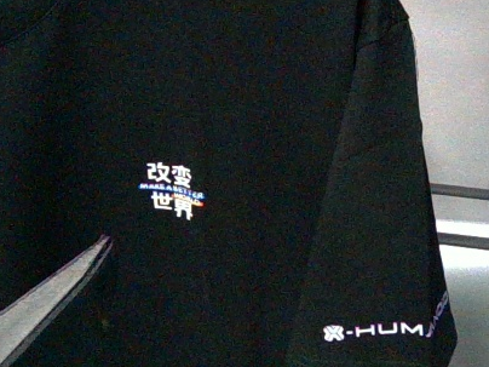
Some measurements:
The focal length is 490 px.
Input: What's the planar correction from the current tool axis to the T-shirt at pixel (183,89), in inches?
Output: It's 2.3 inches left and 1.5 inches down in the gripper's frame.
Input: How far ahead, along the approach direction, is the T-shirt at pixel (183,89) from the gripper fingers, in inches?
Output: Roughly 7.7 inches.
